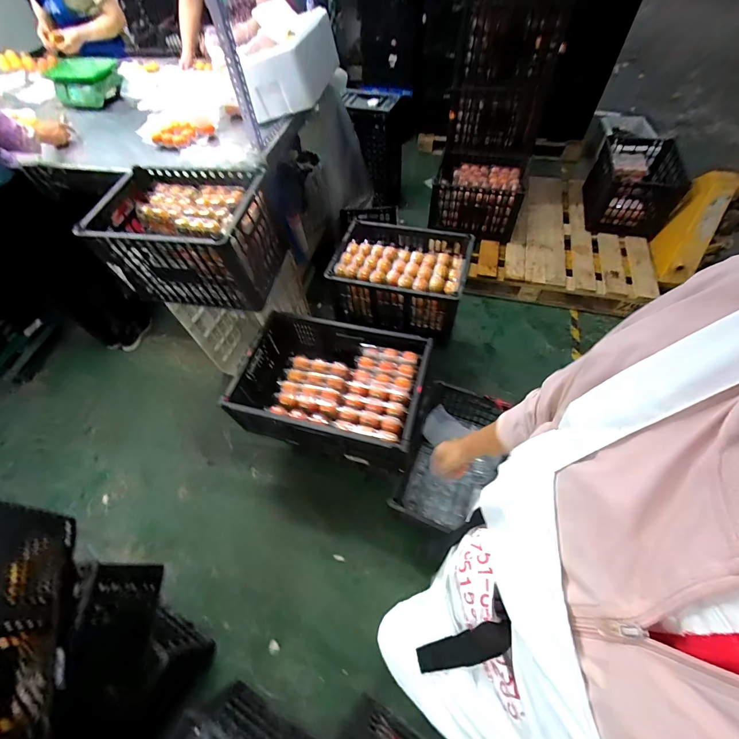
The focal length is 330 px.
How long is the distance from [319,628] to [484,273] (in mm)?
1583

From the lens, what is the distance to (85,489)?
1432 millimetres

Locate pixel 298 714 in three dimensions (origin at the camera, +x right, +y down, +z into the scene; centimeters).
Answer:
(-21.7, 105.3, 101.3)

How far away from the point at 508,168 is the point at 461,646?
1703 millimetres

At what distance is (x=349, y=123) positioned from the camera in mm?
1624

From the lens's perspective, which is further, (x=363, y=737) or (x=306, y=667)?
(x=306, y=667)

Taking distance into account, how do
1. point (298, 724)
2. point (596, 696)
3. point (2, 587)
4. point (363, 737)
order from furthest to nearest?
point (298, 724), point (363, 737), point (2, 587), point (596, 696)

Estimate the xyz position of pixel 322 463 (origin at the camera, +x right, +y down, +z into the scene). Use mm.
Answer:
(-190, 378, 1328)

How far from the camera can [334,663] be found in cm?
107.5

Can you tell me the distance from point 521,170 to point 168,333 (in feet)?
6.088

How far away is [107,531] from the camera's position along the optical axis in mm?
1229

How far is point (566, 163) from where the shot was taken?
1.854m

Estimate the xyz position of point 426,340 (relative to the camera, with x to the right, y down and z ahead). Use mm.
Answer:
(181, -92, 1053)

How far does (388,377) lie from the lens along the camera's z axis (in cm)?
106.3

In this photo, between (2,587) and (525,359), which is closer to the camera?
(2,587)

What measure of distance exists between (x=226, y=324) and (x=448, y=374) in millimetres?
1075

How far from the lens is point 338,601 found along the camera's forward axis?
3.786ft

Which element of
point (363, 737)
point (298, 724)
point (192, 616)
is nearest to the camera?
point (363, 737)

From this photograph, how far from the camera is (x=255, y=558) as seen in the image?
119.9cm

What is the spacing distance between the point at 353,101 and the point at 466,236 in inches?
38.84

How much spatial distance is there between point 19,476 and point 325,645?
1.409m

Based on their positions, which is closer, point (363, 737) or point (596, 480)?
point (596, 480)

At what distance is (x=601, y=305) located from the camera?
5.036 feet
